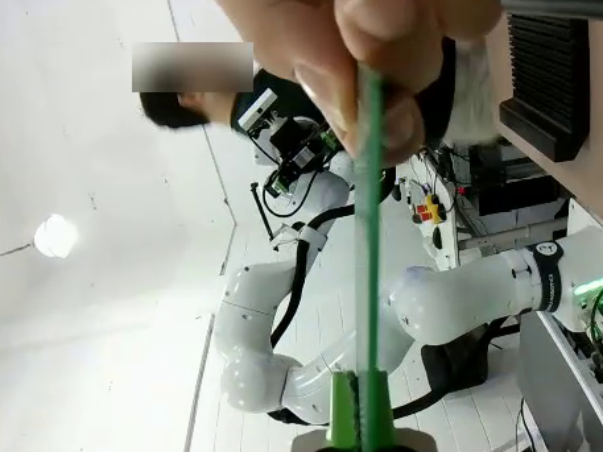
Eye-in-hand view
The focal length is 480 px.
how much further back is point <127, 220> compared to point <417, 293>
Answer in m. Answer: 4.18
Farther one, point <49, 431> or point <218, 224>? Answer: point <218, 224>
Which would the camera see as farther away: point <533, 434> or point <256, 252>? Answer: point <256, 252>
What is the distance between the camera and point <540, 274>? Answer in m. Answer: 0.71
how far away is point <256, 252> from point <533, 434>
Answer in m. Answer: 3.64
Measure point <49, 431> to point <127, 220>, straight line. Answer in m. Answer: 2.47
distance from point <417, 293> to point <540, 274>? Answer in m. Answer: 0.21
